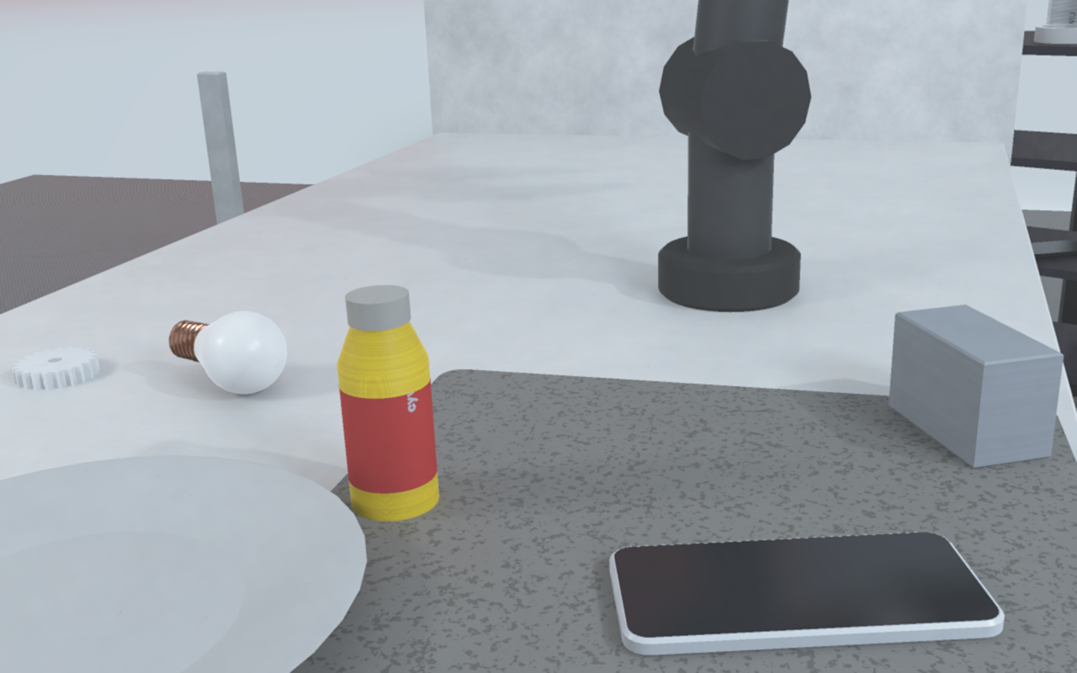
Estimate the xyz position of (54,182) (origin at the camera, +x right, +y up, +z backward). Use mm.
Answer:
(-2577, 817, -5984)

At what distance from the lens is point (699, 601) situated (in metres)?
0.456

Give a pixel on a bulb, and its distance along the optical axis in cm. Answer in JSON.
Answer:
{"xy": [233, 350], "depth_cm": 68.3}

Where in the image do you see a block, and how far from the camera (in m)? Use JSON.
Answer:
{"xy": [975, 384], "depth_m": 0.564}

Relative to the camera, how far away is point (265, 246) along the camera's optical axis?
3.494ft

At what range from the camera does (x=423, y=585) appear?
0.491 metres

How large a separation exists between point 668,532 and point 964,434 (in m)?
0.172

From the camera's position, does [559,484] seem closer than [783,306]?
Yes

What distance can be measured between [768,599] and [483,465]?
0.635ft

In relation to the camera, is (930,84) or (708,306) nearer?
(708,306)

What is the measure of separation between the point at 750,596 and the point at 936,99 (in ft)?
3.740

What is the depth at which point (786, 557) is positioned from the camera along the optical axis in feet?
1.593

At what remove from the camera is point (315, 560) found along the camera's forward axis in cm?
48.7

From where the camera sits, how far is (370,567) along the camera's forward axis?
506 millimetres

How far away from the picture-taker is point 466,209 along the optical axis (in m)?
1.185

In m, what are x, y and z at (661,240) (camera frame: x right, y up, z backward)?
(0.113, 0.089, -1.034)

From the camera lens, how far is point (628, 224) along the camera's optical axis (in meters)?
1.096

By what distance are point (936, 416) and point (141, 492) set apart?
1.360 ft

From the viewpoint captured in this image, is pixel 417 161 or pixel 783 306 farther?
pixel 417 161
